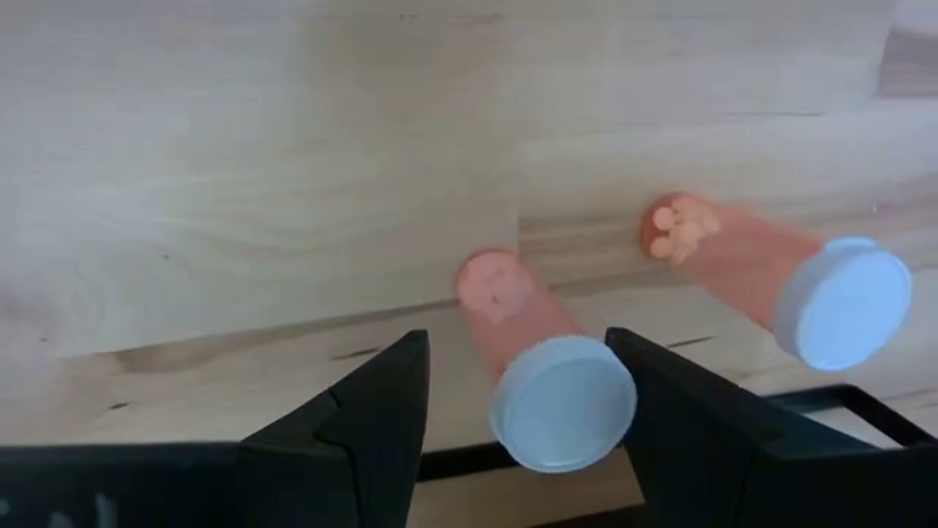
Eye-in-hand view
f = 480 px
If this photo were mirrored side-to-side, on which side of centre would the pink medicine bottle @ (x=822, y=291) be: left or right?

left

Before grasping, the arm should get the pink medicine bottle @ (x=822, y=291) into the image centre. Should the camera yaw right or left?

right

